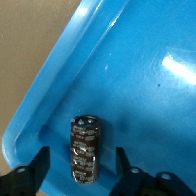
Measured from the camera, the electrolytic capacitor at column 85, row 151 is 14.4 cm away.
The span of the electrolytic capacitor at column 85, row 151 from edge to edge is 2.7 cm.
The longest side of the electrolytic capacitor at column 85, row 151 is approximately 6.7 cm.
